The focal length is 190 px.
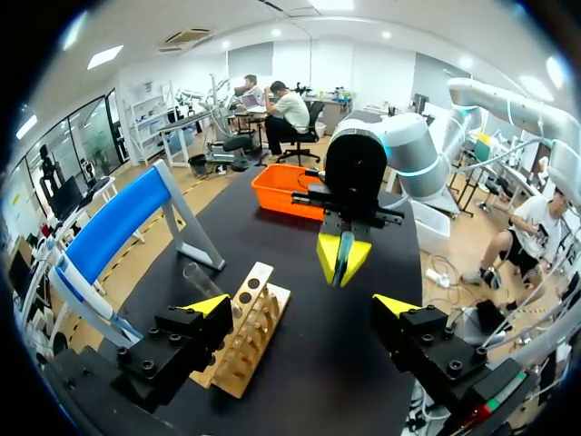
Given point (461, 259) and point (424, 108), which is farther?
point (424, 108)

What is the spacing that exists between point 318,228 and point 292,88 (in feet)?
17.369

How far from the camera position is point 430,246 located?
1365 millimetres

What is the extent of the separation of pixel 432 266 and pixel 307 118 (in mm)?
2105

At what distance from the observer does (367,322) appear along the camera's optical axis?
341mm

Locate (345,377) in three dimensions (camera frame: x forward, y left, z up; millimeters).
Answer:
(259, -80, -266)

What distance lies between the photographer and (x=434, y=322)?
6.0cm

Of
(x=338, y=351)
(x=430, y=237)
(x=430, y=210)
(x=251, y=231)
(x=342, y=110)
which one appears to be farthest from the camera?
(x=342, y=110)

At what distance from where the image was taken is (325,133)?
3582mm

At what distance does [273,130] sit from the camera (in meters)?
2.206

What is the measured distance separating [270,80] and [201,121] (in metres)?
2.248

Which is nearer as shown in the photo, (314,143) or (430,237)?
(430,237)

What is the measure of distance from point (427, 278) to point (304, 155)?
2265 mm

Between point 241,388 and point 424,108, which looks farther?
point 424,108

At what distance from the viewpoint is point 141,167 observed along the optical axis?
2.943 metres

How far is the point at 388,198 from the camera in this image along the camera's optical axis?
66.0 cm

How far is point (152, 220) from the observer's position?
1.723 m

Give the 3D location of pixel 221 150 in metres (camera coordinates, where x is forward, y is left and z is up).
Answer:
(2.443, 1.118, 1.104)

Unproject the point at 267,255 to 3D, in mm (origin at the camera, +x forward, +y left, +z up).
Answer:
(467, 81, -69)

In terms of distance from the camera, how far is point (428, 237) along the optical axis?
4.296ft

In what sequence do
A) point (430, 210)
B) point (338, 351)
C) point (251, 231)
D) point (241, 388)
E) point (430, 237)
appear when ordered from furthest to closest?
point (430, 210), point (430, 237), point (251, 231), point (338, 351), point (241, 388)

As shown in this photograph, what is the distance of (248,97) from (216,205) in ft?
7.738

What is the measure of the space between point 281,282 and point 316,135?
2.249m
